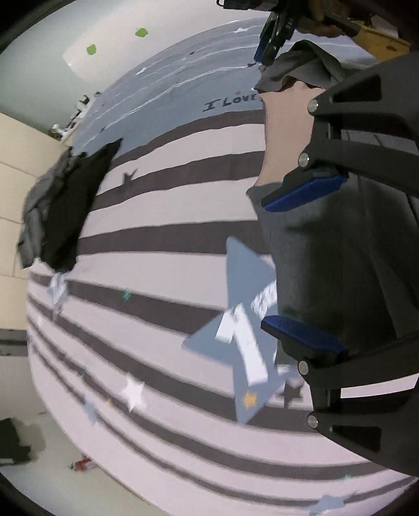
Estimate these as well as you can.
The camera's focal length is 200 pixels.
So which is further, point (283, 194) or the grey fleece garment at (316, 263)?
grey fleece garment at (316, 263)
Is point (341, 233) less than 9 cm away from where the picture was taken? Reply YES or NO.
NO.
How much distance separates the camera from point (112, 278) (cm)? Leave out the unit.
31.2
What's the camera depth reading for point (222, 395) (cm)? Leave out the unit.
19.3
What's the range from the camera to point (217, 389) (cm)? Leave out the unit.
19.8
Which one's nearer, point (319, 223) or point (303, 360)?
point (303, 360)
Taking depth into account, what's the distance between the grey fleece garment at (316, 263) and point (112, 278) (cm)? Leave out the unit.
30.6
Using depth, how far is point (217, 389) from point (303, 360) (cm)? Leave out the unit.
16.5
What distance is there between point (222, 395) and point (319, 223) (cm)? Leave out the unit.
21.2
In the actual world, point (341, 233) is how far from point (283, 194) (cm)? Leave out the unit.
10.3
